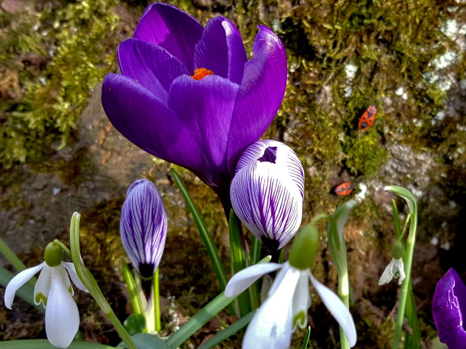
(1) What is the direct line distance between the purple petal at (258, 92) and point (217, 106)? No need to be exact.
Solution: 1 cm
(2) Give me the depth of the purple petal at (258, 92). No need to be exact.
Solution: 15 cm
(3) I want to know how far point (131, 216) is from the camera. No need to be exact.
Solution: 17 cm
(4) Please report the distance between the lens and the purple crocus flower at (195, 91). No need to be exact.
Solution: 14 cm
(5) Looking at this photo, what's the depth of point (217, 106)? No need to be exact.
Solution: 15 cm
